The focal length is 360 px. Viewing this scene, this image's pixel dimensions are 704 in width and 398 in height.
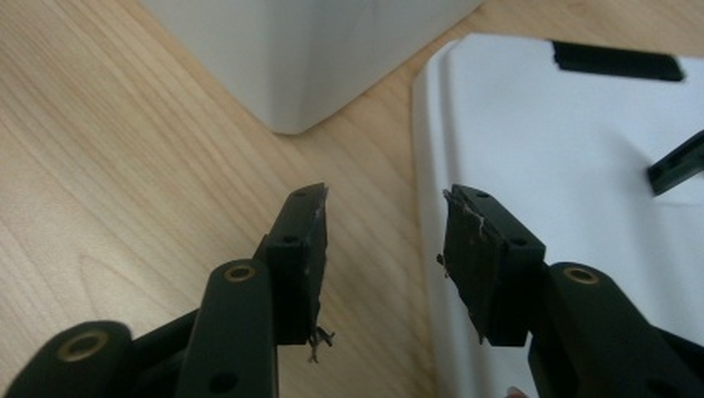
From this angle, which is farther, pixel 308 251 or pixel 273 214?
pixel 273 214

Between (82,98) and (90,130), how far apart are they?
0.015 m

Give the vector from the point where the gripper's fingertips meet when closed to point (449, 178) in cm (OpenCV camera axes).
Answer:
(2.9, -1.4, 2.6)

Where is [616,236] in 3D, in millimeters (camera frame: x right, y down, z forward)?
(101, 15, 137)

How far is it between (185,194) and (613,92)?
0.190 meters

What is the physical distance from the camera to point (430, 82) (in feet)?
0.511

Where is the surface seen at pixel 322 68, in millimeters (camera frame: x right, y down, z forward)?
(-9, -43, 120)

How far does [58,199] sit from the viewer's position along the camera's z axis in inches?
5.06

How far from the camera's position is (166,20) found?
0.497 feet

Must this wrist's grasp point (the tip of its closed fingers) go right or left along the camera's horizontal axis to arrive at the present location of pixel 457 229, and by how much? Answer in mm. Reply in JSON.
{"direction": "right", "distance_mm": 18}

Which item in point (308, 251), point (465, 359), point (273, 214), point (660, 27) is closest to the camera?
point (308, 251)

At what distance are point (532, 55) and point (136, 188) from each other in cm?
17.4

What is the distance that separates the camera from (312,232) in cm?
8.0

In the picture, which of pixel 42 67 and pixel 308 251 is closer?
pixel 308 251

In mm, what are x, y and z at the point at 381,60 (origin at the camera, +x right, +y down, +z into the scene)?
(12, -58, 151)

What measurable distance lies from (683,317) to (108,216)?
211 mm

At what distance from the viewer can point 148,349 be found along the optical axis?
0.061 m

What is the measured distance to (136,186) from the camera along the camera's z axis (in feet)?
0.444

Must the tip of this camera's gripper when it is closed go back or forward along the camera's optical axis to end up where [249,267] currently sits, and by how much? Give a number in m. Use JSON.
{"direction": "back", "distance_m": 0.041}

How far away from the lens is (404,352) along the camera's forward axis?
0.135 metres

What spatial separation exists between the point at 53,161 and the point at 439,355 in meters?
0.160

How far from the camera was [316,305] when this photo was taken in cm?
8.3

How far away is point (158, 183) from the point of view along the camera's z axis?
0.450 ft

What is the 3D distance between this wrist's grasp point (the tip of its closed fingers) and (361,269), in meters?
0.037

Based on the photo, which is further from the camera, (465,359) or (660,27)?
(660,27)

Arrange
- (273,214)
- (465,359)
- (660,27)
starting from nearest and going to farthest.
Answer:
(465,359)
(273,214)
(660,27)

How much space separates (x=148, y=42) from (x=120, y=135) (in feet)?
0.153
